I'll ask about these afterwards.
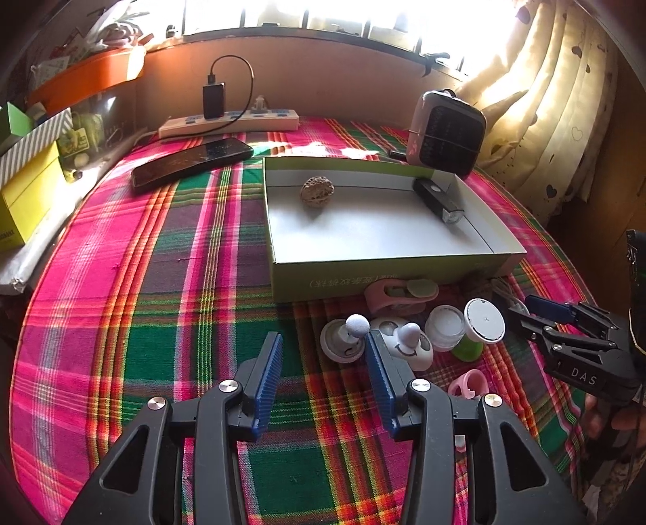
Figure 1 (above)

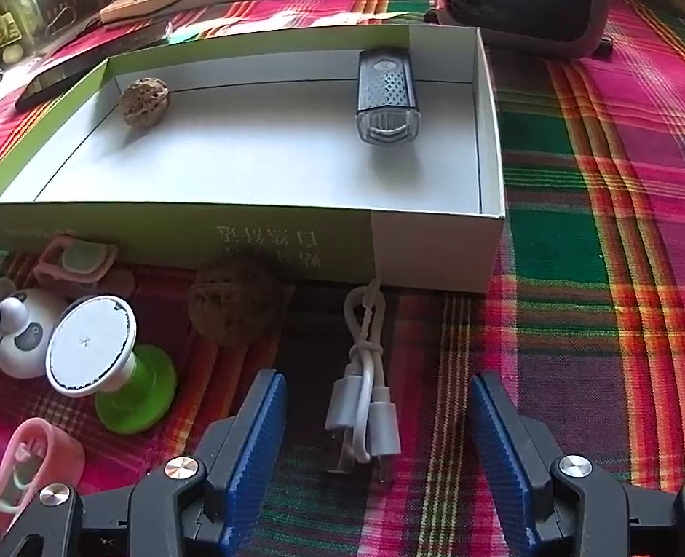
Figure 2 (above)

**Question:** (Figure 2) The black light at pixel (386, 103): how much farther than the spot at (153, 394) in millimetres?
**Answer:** 49

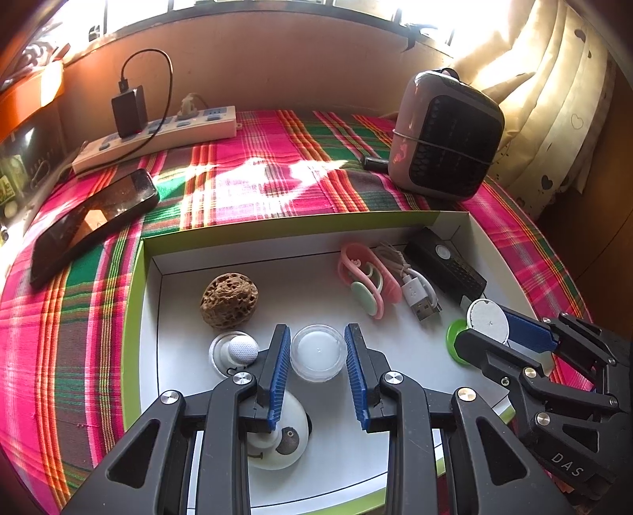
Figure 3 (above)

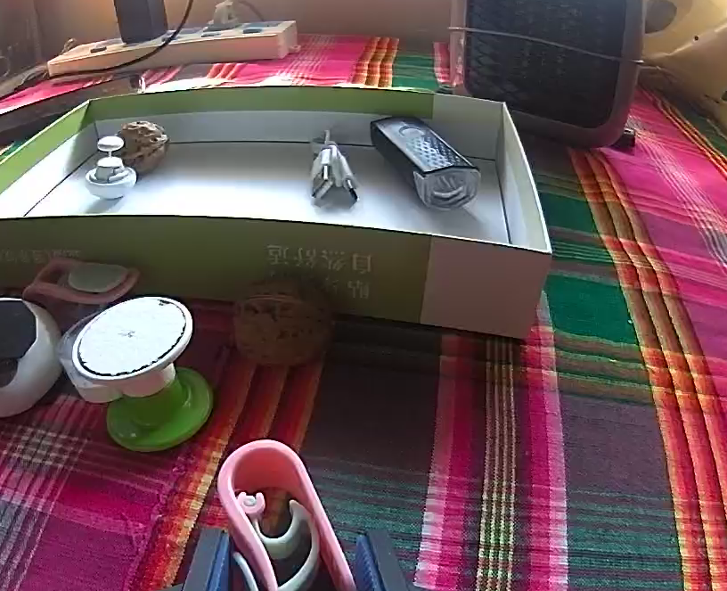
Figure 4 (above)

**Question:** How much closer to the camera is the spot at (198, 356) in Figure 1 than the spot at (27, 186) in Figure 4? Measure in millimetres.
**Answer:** 118

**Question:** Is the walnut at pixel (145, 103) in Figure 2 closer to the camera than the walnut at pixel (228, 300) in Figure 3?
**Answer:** no

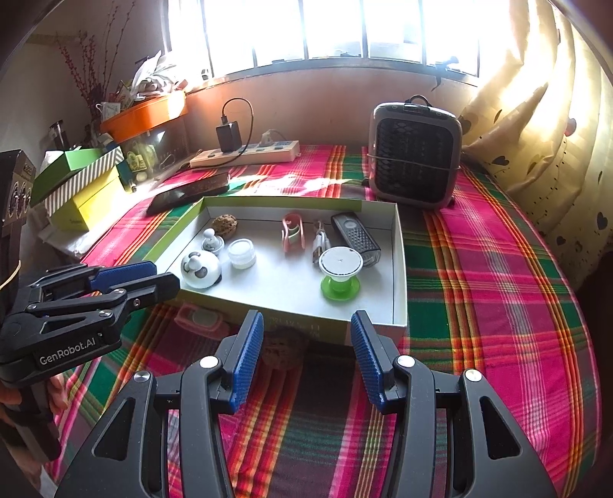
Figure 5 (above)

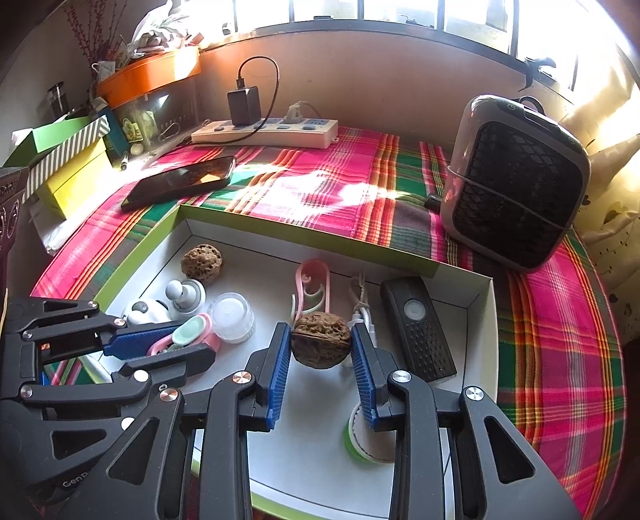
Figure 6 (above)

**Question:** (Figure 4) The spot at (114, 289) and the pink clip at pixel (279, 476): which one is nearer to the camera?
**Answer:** pink clip at pixel (279, 476)

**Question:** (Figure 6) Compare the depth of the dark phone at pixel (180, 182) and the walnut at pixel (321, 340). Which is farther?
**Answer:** dark phone

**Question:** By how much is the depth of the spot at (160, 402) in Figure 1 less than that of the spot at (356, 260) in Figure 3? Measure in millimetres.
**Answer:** 83

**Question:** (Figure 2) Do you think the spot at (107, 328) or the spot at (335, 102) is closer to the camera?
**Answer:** spot at (107, 328)

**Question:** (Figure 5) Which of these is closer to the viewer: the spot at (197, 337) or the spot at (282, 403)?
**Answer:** spot at (282, 403)

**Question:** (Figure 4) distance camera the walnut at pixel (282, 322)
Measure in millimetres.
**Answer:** 156

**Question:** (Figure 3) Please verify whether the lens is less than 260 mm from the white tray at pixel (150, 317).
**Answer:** yes

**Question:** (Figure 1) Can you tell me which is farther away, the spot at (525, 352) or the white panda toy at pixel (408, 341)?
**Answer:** spot at (525, 352)

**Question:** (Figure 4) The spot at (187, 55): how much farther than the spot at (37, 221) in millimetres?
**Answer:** 299

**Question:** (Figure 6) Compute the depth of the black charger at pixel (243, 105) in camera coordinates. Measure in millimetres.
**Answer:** 314

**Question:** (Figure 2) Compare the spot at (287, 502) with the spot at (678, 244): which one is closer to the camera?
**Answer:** spot at (287, 502)

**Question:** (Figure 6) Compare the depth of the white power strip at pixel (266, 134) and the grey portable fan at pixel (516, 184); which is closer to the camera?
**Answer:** grey portable fan

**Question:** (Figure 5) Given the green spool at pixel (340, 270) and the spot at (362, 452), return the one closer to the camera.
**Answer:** spot at (362, 452)

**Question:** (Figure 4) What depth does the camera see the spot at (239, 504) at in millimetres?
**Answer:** 112

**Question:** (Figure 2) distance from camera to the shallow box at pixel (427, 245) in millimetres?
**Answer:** 128

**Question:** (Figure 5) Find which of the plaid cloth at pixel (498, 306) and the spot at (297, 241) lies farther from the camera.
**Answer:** spot at (297, 241)

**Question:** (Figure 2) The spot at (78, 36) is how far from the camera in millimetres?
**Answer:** 451

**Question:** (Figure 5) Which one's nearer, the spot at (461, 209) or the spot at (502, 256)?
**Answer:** spot at (502, 256)

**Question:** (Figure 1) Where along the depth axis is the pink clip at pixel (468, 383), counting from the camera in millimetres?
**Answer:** 120

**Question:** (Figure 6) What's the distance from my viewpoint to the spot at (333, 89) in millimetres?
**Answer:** 373

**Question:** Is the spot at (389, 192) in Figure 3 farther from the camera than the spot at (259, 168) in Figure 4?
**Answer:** no

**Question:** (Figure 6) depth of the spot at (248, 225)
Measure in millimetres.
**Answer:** 167

